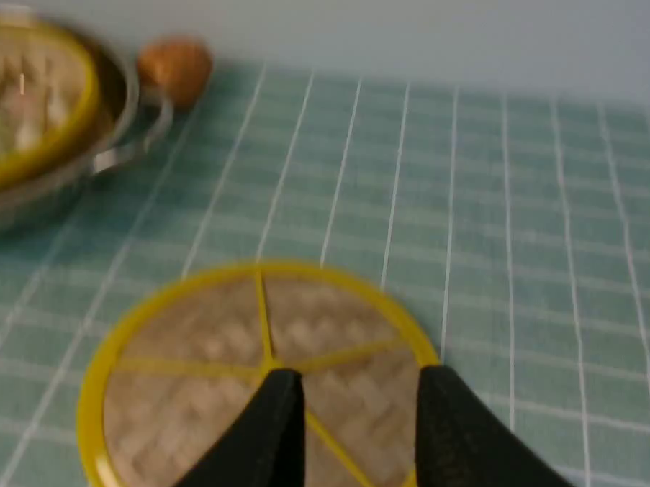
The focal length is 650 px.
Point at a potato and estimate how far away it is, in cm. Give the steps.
Pixel: (173, 62)
Opposite edges: (151, 44), (204, 87)
Size in the image = sqrt((204 - 151)**2 + (87 - 44)**2) = 68 px
Physical size ~ 5.2 cm
Distance from the camera = focal length * physical size / size in the image = 650 * 5.2 / 68 = 49.7 cm
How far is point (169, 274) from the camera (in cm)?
43.7
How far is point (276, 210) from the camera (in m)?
0.48
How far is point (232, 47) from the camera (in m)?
0.60
